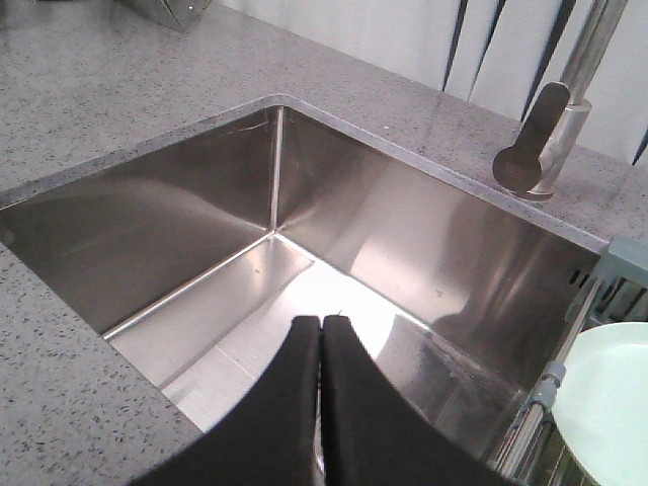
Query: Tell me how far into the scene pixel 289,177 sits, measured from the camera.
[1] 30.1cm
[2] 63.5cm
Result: [2] 63.5cm
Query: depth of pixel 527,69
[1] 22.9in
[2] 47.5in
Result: [1] 22.9in
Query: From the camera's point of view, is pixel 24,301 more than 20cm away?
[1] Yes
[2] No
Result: [1] Yes
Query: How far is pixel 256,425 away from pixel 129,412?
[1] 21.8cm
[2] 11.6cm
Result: [1] 21.8cm
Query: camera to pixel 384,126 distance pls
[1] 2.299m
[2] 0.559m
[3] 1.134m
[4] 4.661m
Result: [2] 0.559m
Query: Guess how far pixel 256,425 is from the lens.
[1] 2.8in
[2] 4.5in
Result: [1] 2.8in
